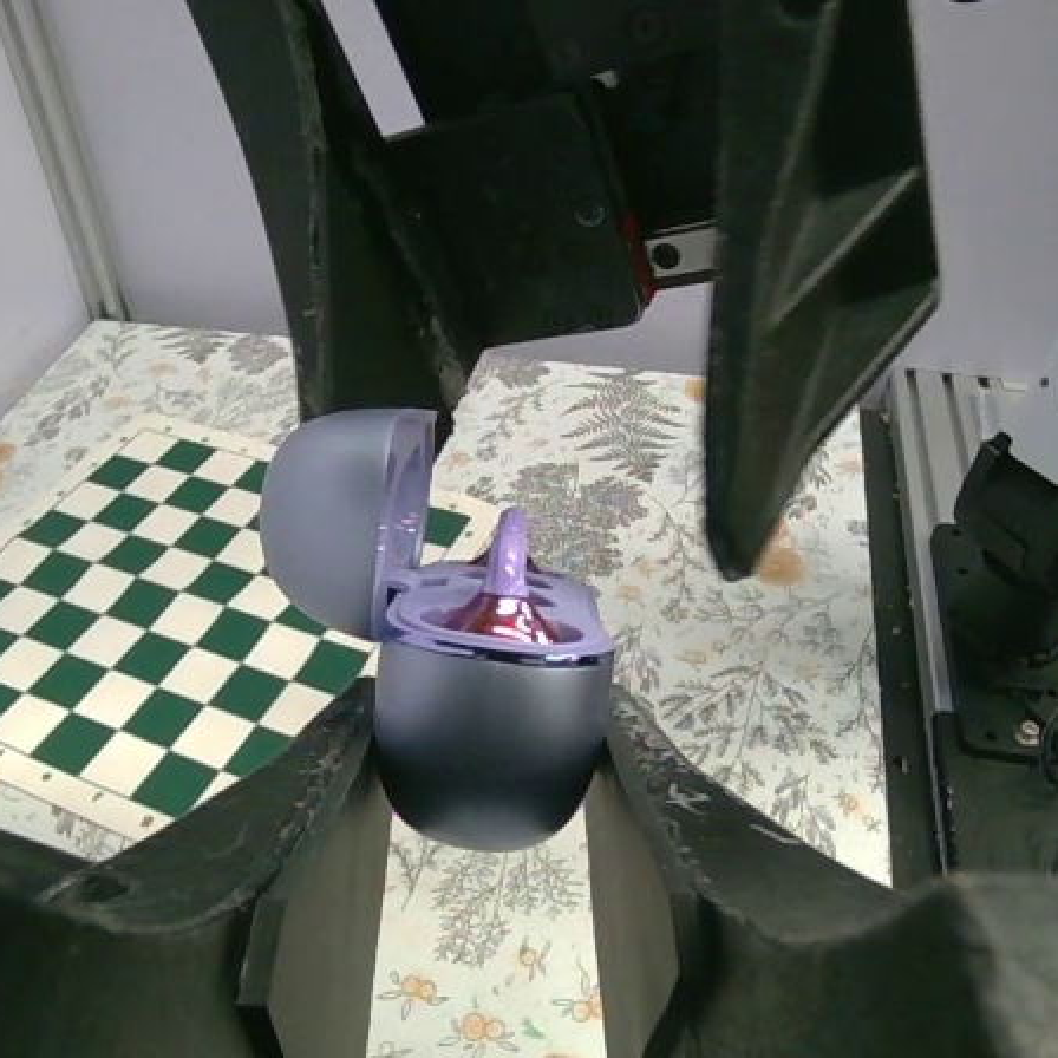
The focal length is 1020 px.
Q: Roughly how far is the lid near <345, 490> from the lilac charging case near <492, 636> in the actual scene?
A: 22 millimeters
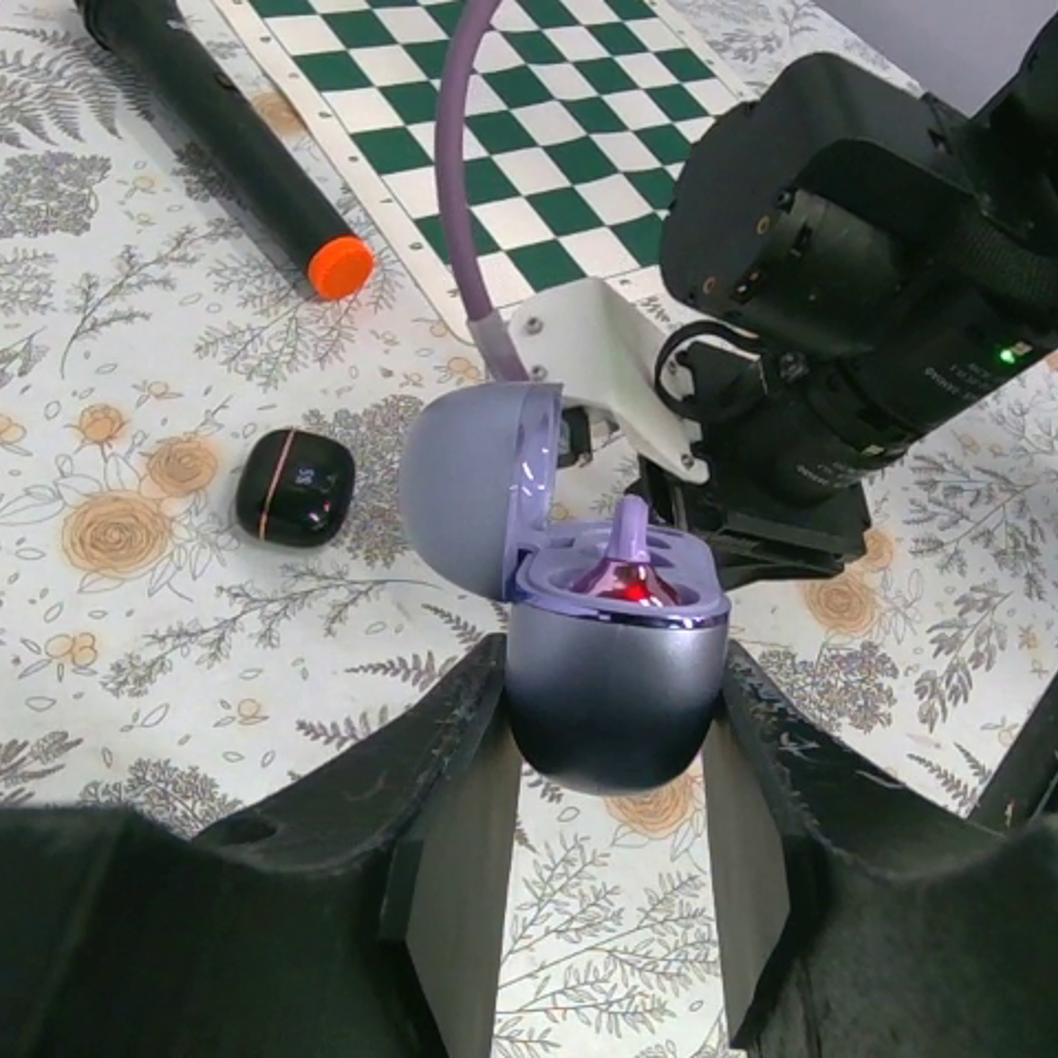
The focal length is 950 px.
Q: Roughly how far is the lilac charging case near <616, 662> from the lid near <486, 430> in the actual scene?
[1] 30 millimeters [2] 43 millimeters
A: 1
